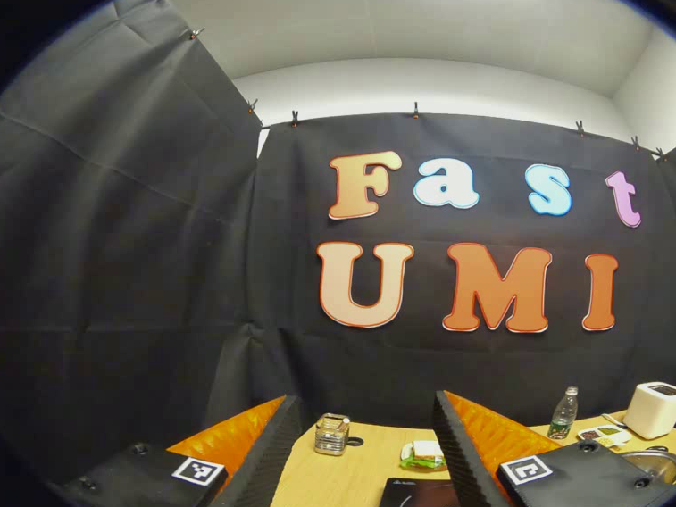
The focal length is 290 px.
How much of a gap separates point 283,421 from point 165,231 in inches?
26.35

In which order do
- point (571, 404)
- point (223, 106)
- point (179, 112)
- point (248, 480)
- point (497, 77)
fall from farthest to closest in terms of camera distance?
point (497, 77) > point (223, 106) > point (179, 112) > point (571, 404) > point (248, 480)

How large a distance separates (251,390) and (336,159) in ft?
3.319

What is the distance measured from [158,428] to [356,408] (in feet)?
2.107

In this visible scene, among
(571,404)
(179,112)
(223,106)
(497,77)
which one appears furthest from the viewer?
(497,77)

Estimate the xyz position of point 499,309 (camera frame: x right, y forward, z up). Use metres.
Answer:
(0.502, 0.772, -0.191)

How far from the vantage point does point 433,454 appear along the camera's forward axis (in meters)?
0.459

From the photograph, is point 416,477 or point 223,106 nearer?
point 416,477

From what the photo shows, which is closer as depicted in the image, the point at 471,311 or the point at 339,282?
the point at 471,311

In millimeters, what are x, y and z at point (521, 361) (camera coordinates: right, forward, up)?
(587, 715, -384)

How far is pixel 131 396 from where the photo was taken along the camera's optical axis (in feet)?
1.416

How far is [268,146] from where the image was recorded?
111.3 cm

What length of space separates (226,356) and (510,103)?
74.17 inches

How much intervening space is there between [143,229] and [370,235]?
685 mm

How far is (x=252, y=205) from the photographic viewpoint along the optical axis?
101.1cm

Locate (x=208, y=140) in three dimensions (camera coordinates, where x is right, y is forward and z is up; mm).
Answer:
(-414, 779, 411)

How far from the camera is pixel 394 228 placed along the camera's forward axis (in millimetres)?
932

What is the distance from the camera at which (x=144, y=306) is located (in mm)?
531

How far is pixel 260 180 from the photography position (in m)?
1.053

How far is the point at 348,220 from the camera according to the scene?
984mm

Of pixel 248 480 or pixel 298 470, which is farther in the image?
pixel 298 470

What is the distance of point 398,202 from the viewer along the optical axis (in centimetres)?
95.6

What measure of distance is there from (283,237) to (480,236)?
688 millimetres
